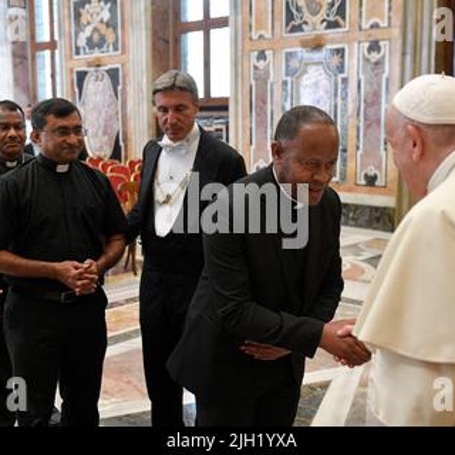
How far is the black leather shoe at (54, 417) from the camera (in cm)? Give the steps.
Edges: (55, 406), (50, 425)
Actual span parallel to the image plane ~ 10.4 cm
Span in the image = sqrt((55 - 50)**2 + (425 - 406)**2) = 20 px
Focal length ~ 670 px
Distance = focal length * actual span / span in the image = 670 * 10.4 / 20 = 348.4 cm
